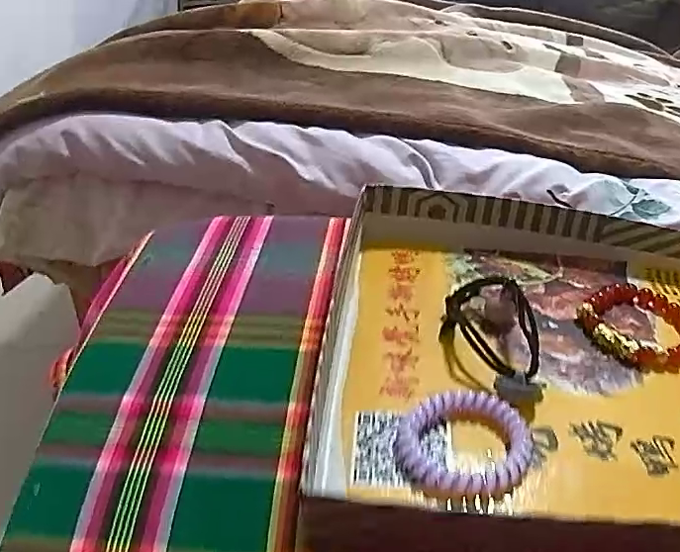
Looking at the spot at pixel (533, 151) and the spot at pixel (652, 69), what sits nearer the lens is the spot at pixel (533, 151).
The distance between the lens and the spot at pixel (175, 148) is six hundred forty-four millimetres.
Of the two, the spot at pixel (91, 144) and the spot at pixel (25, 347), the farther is the spot at pixel (25, 347).
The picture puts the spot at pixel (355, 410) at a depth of two hundred fifty-two millimetres.
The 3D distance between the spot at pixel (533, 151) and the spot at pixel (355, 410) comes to five hundred twenty-six millimetres.
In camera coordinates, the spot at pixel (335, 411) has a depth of two hundred fifty-one millimetres.
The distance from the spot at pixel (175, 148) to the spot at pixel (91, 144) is one hundred two millimetres.
